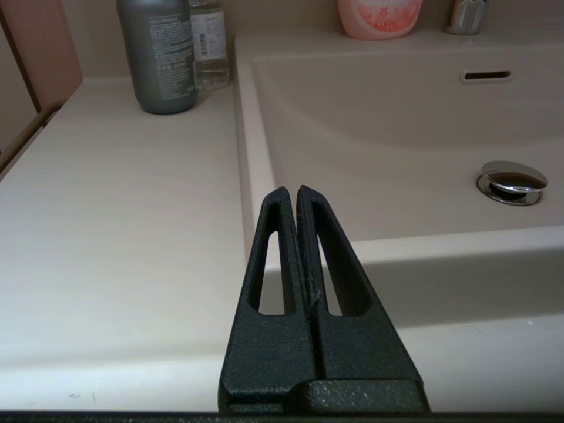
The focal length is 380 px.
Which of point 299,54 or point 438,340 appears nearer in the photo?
point 438,340

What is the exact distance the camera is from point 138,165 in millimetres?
351

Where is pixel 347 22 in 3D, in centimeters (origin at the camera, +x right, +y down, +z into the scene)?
(8.1, -23.8, 48.7)

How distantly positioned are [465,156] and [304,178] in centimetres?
24.5

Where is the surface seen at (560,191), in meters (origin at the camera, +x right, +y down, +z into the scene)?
(0.313, -0.022, 0.444)

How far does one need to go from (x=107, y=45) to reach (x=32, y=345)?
0.437m

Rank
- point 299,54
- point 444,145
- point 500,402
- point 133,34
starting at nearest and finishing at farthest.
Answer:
point 500,402, point 133,34, point 299,54, point 444,145

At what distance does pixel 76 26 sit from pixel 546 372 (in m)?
0.595

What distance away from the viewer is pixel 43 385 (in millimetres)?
185

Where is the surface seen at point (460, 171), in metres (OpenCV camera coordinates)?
(0.215, -0.048, 0.474)

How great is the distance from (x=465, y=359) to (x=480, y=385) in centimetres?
1.4

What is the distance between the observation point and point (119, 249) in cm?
26.6

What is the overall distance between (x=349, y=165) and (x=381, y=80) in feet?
0.368

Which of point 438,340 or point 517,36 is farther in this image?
point 517,36

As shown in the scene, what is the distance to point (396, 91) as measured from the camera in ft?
1.546

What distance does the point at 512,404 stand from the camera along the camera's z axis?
7.62 inches

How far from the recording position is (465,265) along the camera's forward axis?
19.7 cm

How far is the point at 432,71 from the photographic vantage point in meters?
0.469

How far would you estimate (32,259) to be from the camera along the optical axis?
0.837 feet

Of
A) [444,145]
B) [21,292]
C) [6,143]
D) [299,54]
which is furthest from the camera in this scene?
[6,143]

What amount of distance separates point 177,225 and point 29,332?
0.119 meters

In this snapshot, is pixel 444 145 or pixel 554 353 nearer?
pixel 554 353

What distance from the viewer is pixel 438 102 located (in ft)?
1.590
